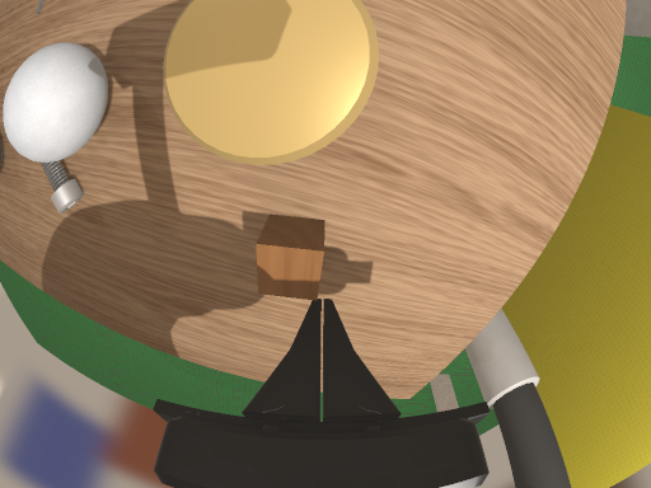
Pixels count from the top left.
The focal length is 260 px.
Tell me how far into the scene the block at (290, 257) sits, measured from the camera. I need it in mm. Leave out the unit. 121
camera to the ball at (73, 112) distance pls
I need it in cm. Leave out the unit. 6.8
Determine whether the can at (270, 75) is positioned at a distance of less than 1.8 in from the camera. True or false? False.
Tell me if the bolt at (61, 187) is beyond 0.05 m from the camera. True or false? True.
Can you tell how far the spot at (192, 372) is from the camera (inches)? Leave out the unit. 79.7
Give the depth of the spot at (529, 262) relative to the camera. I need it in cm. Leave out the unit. 16.1
